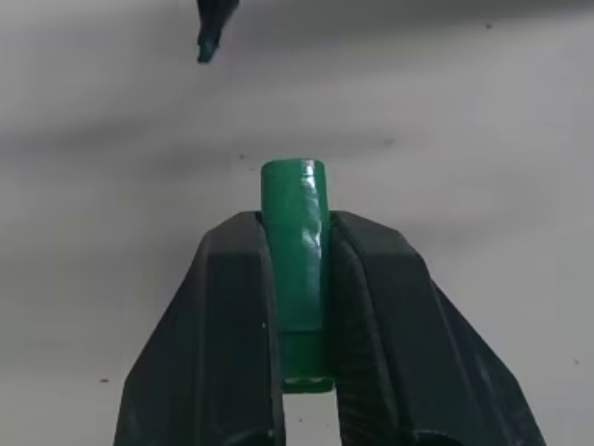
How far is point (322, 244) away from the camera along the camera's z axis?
0.311 ft

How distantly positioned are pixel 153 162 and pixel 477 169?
0.105 metres

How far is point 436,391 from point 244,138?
169mm

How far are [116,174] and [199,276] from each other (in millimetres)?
156

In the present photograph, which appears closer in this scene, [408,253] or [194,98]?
[408,253]

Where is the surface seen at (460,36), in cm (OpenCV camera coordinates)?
(5.9, -6.9, 24.6)

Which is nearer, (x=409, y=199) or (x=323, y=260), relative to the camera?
(x=323, y=260)

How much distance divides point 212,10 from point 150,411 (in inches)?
4.41

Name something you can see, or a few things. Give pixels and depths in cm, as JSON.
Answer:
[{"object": "green cap", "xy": [293, 217], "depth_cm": 9.5}]

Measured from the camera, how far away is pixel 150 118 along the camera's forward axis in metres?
0.237

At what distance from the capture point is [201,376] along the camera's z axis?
64 mm

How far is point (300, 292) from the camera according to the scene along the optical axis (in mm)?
92

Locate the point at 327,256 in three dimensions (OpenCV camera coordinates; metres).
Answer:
(0.004, 0.005, 0.095)

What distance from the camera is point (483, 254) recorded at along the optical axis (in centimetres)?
19.4

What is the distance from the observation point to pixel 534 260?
0.191m

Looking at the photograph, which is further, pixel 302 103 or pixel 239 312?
pixel 302 103

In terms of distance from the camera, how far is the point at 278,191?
0.317ft

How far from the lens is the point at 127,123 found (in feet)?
0.778
